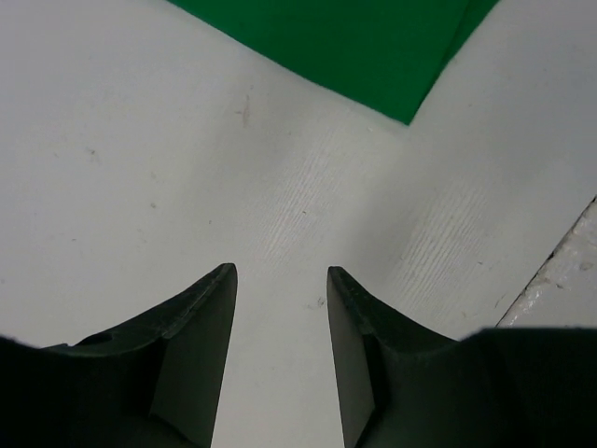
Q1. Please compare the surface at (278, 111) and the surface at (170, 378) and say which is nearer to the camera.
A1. the surface at (170, 378)

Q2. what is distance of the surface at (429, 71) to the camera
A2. 295 mm

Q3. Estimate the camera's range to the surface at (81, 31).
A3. 358 mm

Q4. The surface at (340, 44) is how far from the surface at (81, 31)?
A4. 259 mm

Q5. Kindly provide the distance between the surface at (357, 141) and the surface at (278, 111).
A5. 76 mm

